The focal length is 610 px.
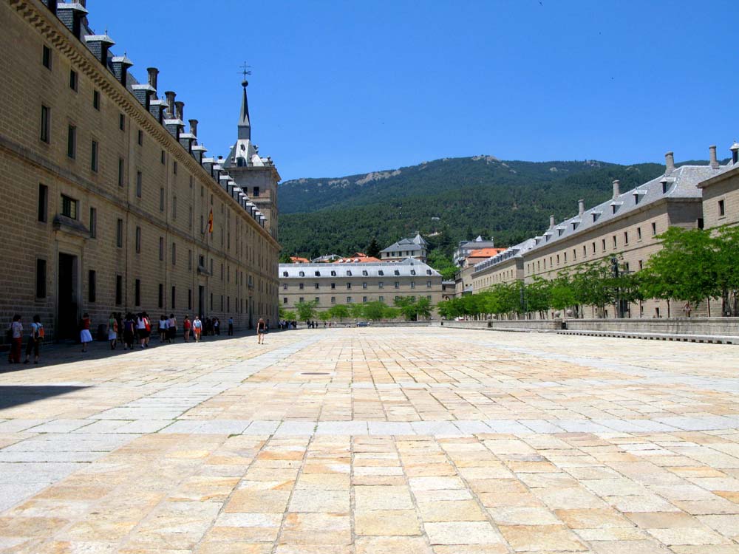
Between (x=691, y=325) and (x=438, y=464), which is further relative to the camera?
(x=691, y=325)

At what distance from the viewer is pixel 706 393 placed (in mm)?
9945

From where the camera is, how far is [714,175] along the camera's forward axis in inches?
2042

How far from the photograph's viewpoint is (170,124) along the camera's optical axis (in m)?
43.3

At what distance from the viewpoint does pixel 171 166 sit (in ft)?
135

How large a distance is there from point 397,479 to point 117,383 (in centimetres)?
875

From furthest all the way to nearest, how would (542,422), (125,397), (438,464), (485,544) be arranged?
1. (125,397)
2. (542,422)
3. (438,464)
4. (485,544)

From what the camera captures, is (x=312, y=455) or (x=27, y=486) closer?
(x=27, y=486)

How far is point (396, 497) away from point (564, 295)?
60.1 m

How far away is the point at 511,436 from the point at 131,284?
30.3m

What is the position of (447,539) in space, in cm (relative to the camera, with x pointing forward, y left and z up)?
(370, -47, -158)

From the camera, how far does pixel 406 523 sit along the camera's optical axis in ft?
13.1

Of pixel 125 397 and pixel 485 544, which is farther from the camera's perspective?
pixel 125 397

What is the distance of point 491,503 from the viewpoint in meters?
4.38

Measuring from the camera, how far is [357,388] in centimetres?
1124

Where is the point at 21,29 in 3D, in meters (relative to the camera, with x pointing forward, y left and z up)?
(23.14, 13.13, 9.34)

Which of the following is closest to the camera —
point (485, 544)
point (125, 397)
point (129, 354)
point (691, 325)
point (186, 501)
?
point (485, 544)

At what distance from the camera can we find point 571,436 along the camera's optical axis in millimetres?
6695

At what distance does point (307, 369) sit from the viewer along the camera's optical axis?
15594mm

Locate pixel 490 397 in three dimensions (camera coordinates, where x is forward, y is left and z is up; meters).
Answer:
(10.01, -1.97, -1.96)

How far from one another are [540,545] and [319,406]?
5.71m

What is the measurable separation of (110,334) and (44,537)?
886 inches

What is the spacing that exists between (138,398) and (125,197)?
84.2 feet
